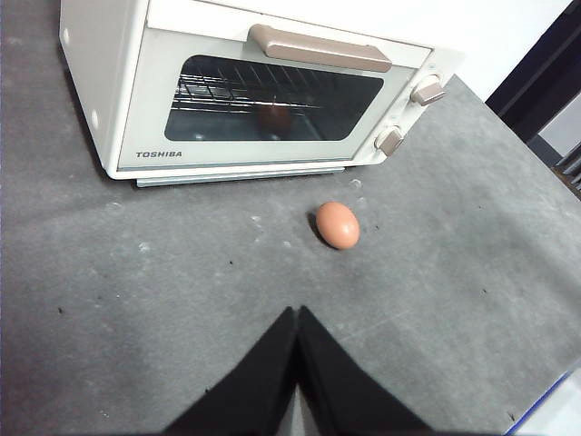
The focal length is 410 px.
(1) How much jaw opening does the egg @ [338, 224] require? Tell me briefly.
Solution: 4.7 centimetres
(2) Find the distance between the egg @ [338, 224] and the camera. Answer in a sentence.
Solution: It's 46.0 centimetres away.
